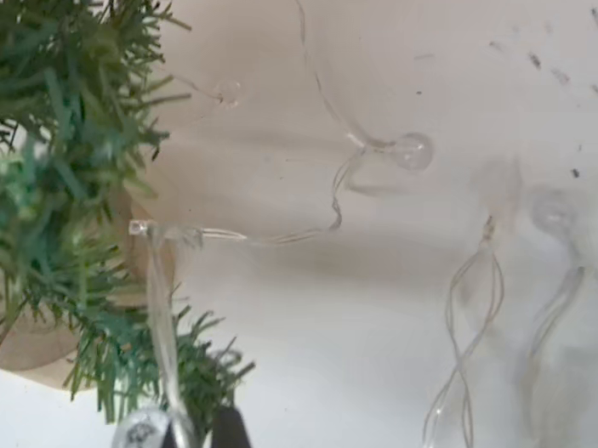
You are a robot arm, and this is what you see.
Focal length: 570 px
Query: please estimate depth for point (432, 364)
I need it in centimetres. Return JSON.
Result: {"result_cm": 26.5}
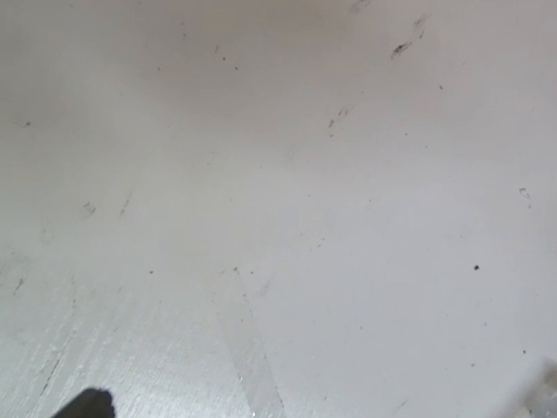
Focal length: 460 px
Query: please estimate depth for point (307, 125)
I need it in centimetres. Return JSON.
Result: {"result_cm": 18.1}
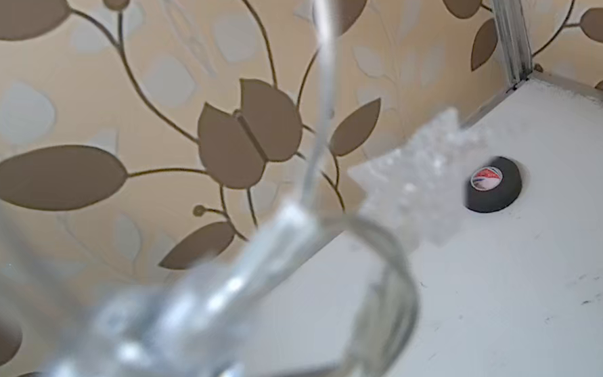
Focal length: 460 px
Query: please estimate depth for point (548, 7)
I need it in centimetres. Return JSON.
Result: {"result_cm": 65.9}
